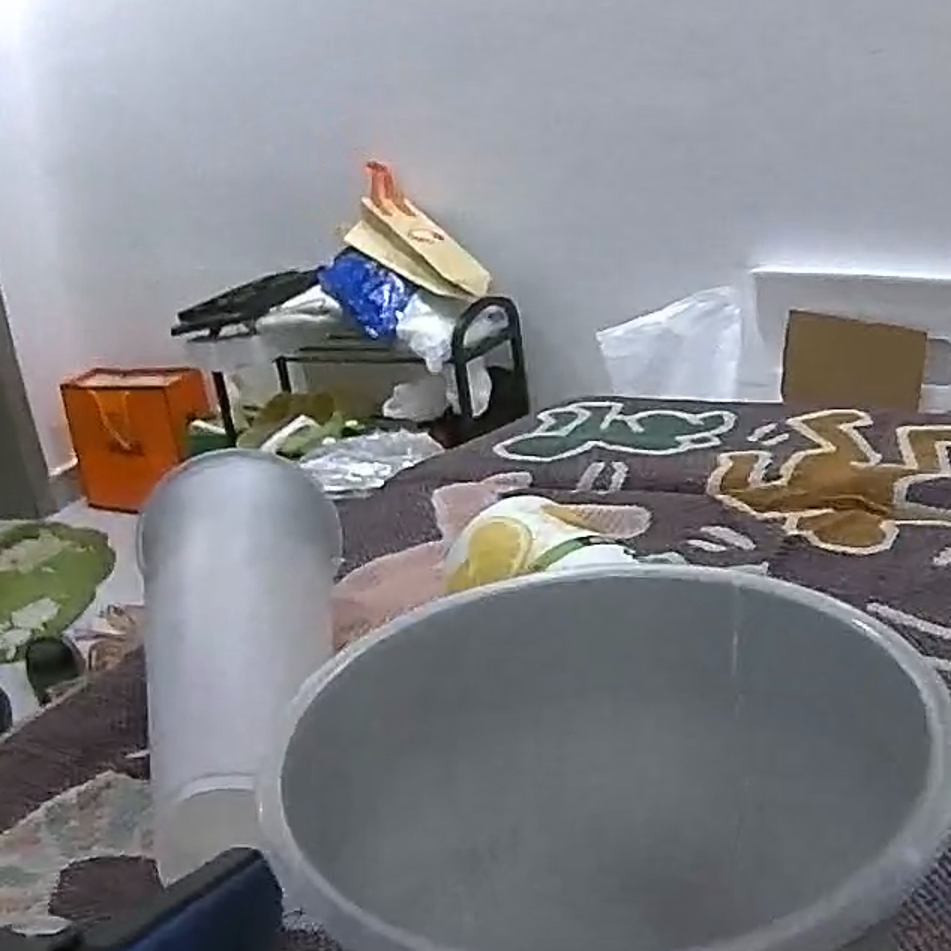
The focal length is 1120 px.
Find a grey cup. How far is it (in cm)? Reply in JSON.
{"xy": [612, 789], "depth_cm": 16.9}
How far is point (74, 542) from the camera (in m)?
2.379
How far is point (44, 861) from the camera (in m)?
0.333
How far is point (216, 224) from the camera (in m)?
2.193
